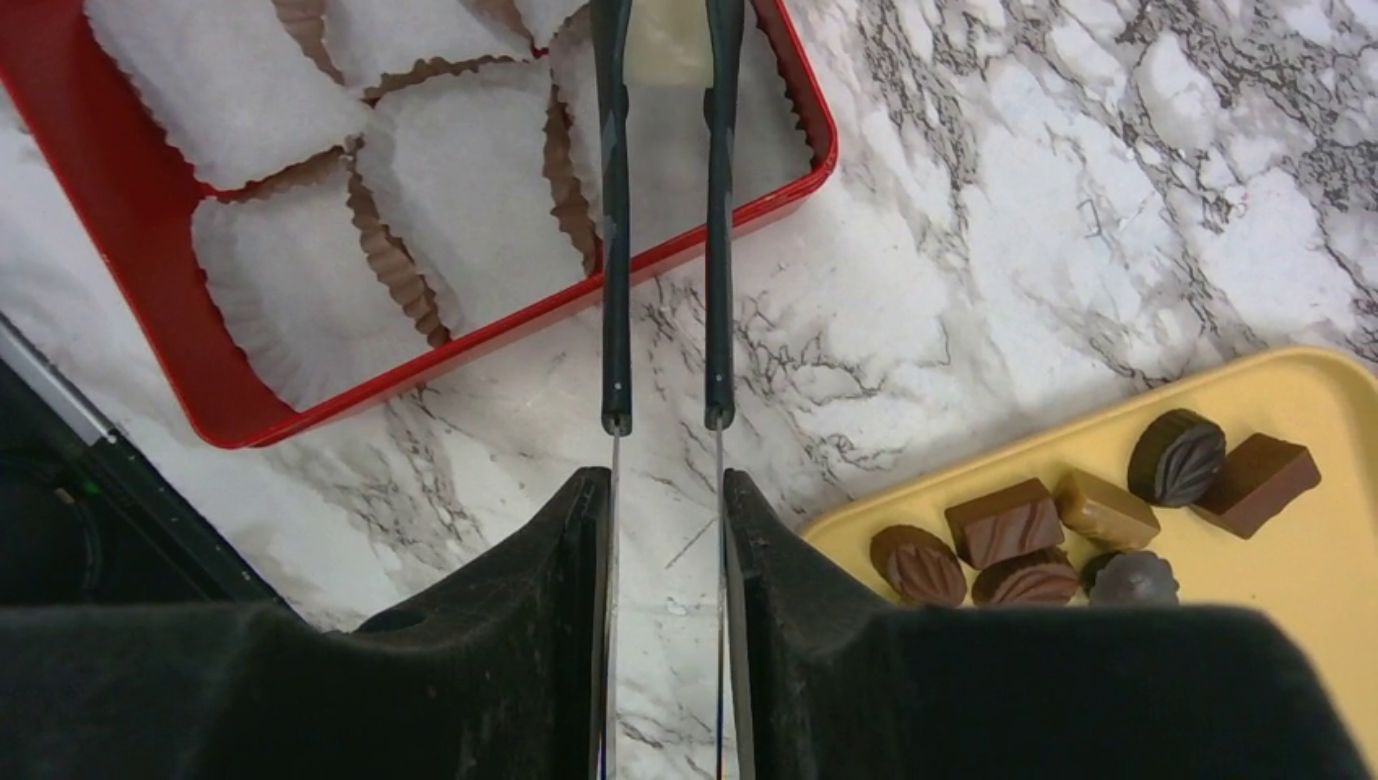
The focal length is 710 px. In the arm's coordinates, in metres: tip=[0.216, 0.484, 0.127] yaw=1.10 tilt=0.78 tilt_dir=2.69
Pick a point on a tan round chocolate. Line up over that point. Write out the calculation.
Tan round chocolate: pixel (915, 564)
Spot straight below the gripper: (686, 419)
Gap right in the image ≈ 0.080 m
Gap up in the image ≈ -0.049 m
Image right, in the arm's axes = (cos(yaw), sin(yaw)) = (cos(1.10), sin(1.10)) = (0.454, 0.891)
Image up, in the arm's axes = (-sin(yaw), cos(yaw)) = (-0.891, 0.454)
Move = gap right × image right + gap up × image up = 0.080 × (0.454, 0.891) + (-0.049) × (-0.891, 0.454) = (0.080, 0.049) m
Target = tip + move = (0.216, 0.484) + (0.080, 0.049) = (0.296, 0.533) m
Distance to move = √(0.080² + 0.049²) = 0.094 m
Already lined up (within 0.02 m)? 0.094 ≥ 0.02, so no
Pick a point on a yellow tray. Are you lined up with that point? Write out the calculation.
Yellow tray: pixel (1294, 394)
Spot straight below the gripper: (686, 419)
Gap right in the image ≈ 0.216 m
Gap up in the image ≈ 0.009 m
Image right, in the arm's axes = (cos(yaw), sin(yaw)) = (cos(1.10), sin(1.10)) = (0.454, 0.891)
Image up, in the arm's axes = (-sin(yaw), cos(yaw)) = (-0.891, 0.454)
Move = gap right × image right + gap up × image up = 0.216 × (0.454, 0.891) + 0.009 × (-0.891, 0.454) = (0.090, 0.197) m
Target = tip + move = (0.216, 0.484) + (0.090, 0.197) = (0.306, 0.681) m
Distance to move = √(0.090² + 0.197²) = 0.217 m
Lined up (within 0.02 m)? 0.217 ≥ 0.02, so no
